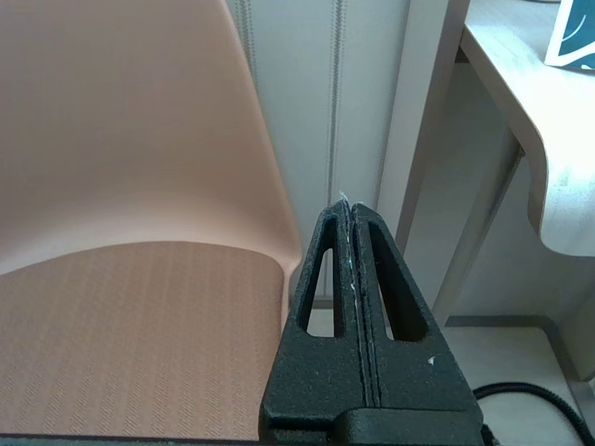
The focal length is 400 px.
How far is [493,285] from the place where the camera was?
936mm

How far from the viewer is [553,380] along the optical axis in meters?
0.94

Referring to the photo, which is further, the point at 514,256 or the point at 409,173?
the point at 514,256

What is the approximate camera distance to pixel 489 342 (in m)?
1.01

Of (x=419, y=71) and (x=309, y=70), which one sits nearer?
(x=419, y=71)

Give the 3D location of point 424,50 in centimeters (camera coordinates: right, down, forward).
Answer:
(11.9, -16.2, 37.6)

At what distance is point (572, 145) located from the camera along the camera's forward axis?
0.714 feet

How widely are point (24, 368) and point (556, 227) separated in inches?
20.26

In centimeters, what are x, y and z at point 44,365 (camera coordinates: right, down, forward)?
(-27.1, 15.4, 43.9)

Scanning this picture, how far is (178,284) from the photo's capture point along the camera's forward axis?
1.683 feet

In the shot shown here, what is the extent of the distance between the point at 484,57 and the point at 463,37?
0.176 feet

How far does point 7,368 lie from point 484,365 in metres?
0.96

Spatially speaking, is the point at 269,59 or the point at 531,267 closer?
the point at 269,59

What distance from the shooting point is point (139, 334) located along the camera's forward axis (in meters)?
0.46

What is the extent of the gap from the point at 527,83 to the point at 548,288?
33.60 inches

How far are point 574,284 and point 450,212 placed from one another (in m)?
0.44

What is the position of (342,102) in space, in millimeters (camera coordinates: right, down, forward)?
(55, -147, 495)

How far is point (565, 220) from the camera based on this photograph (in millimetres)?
223

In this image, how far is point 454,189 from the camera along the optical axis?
71.2 centimetres

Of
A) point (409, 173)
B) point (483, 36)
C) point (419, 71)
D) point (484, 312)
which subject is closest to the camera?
point (483, 36)

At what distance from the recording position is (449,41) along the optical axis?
0.34 metres

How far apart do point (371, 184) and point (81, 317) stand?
1.363 ft

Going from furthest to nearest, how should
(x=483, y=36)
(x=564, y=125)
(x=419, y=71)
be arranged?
(x=419, y=71) → (x=483, y=36) → (x=564, y=125)
